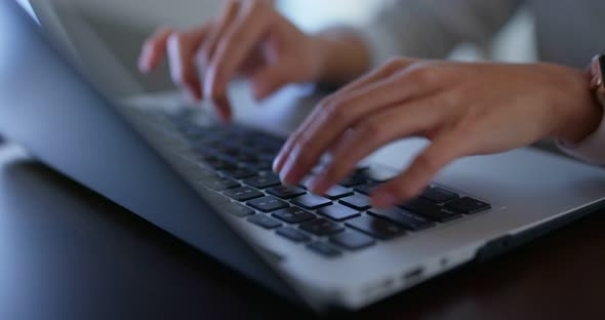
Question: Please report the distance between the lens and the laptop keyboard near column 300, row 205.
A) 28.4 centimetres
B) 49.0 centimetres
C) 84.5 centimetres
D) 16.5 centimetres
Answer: B) 49.0 centimetres

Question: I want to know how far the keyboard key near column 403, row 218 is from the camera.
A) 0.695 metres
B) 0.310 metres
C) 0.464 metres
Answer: C) 0.464 metres

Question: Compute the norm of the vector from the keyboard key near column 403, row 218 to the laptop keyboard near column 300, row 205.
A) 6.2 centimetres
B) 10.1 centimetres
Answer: A) 6.2 centimetres

